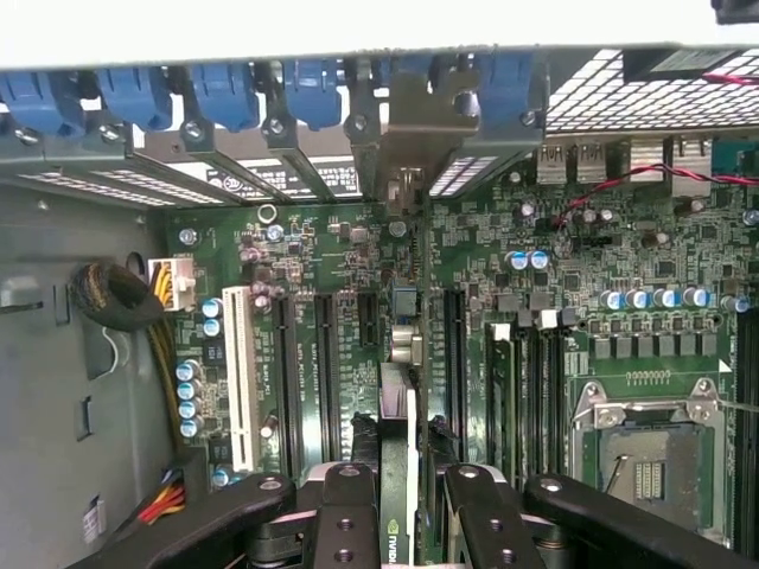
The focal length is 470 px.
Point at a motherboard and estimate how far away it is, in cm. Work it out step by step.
Pixel: (567, 344)
Opposite edges: (178, 370), (737, 342)
Span in the image = √((737 − 178)² + (370 − 342)²) = 560 px
True span ≈ 27.1 cm
Depth = focal length × true span / span in the image = 470 × 27.1 / 560 = 22.7 cm
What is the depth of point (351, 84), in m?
0.11
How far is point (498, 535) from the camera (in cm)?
8.0
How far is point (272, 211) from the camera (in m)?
0.22
